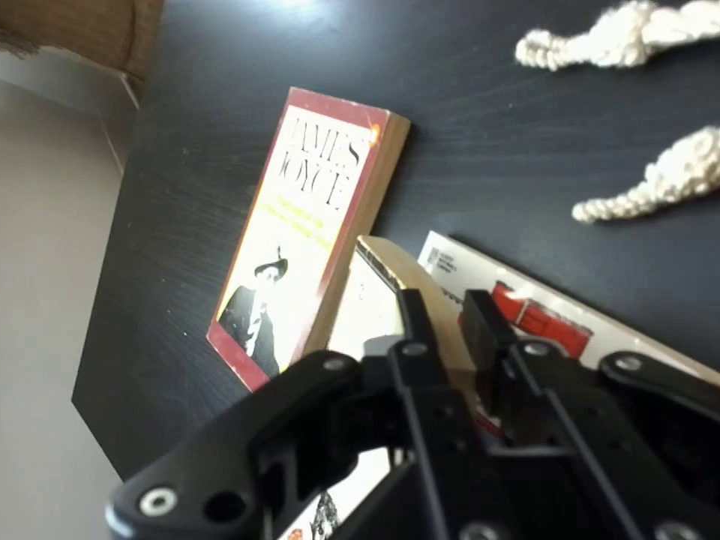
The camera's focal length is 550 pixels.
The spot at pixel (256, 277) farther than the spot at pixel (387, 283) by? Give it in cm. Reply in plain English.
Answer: The difference in camera distance, the spot at pixel (256, 277) minus the spot at pixel (387, 283), is 15.5 cm.
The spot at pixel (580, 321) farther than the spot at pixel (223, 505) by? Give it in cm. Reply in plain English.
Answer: The difference in camera distance, the spot at pixel (580, 321) minus the spot at pixel (223, 505), is 11.5 cm.
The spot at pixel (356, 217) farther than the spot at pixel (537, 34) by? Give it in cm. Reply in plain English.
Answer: The difference in camera distance, the spot at pixel (356, 217) minus the spot at pixel (537, 34), is 5.9 cm.
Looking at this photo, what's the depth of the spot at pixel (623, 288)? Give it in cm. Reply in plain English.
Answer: In this image, the depth of the spot at pixel (623, 288) is roughly 20.0 cm.
